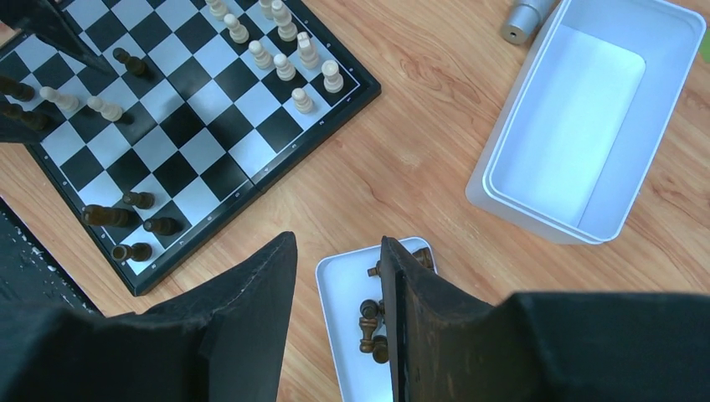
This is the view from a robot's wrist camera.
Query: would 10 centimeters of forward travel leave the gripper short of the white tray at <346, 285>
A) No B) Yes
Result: A)
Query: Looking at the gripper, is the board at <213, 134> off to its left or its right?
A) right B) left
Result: B)
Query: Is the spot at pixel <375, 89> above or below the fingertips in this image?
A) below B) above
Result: B)
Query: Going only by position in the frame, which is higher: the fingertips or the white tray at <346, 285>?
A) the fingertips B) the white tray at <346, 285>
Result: A)
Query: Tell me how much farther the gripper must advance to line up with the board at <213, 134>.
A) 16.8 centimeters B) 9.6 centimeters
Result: A)
